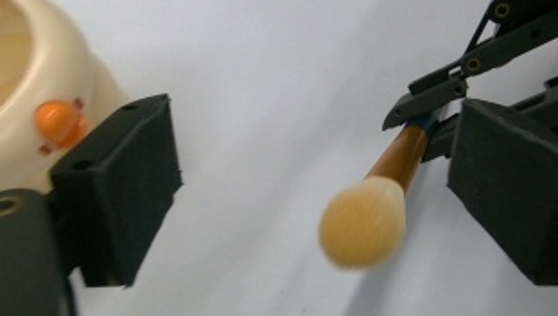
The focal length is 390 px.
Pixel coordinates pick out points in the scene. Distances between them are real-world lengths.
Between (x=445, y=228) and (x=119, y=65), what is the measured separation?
23.9cm

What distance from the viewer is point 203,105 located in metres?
0.260

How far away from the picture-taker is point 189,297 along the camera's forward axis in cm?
21.1

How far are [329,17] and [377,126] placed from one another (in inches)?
3.78

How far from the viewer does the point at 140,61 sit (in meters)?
0.276

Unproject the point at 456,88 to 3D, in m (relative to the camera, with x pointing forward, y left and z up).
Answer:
(0.168, -0.078, 0.030)

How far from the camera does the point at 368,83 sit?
10.37 inches

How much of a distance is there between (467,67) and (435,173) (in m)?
0.089

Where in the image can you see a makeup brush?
(374,207)

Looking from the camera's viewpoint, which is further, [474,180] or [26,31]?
[26,31]

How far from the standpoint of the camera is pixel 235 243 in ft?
0.729

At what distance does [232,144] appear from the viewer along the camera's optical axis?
248 millimetres

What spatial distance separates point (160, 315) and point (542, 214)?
7.44 inches

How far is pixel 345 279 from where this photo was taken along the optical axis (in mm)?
212

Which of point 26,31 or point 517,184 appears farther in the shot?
point 26,31

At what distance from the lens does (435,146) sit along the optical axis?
178 millimetres

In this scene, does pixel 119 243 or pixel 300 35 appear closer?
pixel 119 243

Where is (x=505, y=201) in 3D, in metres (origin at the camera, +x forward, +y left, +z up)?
(0.087, -0.052, -0.010)
